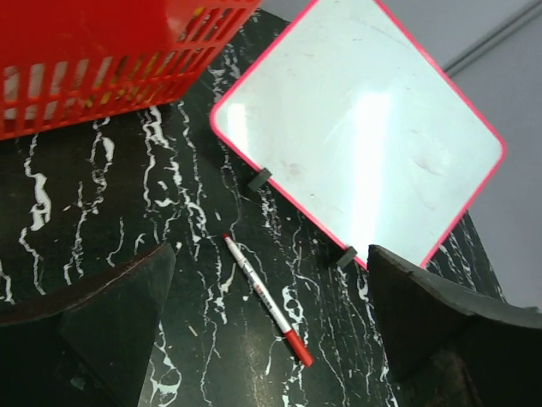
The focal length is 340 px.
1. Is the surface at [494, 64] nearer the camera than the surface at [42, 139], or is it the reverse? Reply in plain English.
Of the surface at [494, 64] and the surface at [42, 139], the shallower in depth is the surface at [42, 139].
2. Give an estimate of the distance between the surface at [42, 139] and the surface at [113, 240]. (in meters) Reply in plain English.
The surface at [42, 139] and the surface at [113, 240] are 0.114 m apart.
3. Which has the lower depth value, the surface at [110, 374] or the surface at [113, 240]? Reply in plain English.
Of the surface at [110, 374] and the surface at [113, 240], the shallower in depth is the surface at [110, 374].
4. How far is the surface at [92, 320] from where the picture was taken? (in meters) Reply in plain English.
The surface at [92, 320] lies at roughly 0.082 m from the camera.
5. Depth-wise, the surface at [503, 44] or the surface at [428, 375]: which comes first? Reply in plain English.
Between the surface at [503, 44] and the surface at [428, 375], the one more in the foreground is the surface at [428, 375].
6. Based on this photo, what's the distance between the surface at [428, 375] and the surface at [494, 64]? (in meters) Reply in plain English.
The actual distance between the surface at [428, 375] and the surface at [494, 64] is close to 0.934 m.
